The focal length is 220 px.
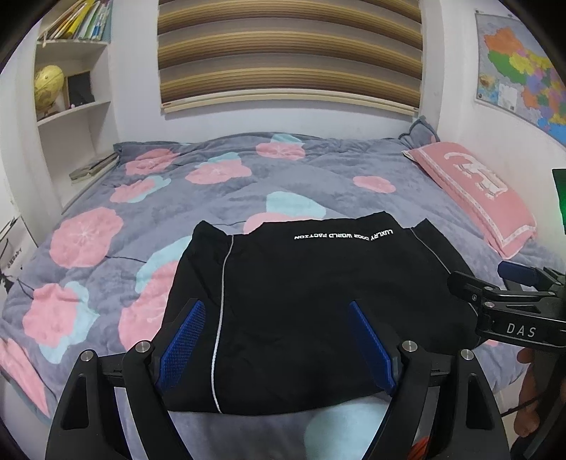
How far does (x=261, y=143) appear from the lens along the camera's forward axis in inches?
35.95

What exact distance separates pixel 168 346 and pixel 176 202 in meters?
0.591

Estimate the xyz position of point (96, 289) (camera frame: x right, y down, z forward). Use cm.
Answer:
(-39.7, 10.4, 34.6)

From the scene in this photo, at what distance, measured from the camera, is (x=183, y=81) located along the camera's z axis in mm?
737

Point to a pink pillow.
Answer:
(474, 191)

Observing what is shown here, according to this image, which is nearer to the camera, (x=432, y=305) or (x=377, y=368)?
(x=377, y=368)

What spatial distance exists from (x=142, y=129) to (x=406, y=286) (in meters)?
1.237

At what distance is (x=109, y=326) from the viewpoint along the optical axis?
0.285 metres

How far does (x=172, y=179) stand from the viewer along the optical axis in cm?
71.0

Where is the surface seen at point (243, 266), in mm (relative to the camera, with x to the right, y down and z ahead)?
(-55, 38, 334)

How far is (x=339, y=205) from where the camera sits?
0.594m

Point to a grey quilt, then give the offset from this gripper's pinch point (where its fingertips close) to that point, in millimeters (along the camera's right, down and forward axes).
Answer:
[212, 184], offset (-211, -215, 525)

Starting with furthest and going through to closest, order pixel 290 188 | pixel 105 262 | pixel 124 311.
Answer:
pixel 290 188, pixel 105 262, pixel 124 311

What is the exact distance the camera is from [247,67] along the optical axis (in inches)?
29.22

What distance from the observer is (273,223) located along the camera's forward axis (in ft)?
1.263

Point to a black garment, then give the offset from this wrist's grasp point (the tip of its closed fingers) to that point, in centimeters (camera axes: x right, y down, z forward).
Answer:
(311, 311), offset (4.1, 5.3, 13.2)

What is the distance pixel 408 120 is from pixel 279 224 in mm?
1129

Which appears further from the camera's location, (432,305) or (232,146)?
(232,146)

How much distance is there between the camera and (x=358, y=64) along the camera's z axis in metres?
0.744

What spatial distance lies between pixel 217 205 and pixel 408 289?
1.613 feet
